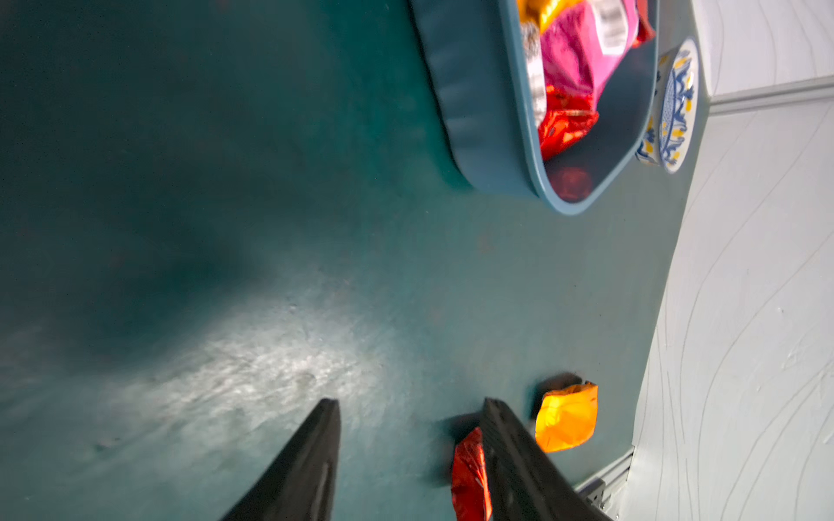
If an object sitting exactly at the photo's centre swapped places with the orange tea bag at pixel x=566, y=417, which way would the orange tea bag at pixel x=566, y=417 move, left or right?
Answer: Left.
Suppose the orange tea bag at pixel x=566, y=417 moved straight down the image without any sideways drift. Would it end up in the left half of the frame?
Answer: No.
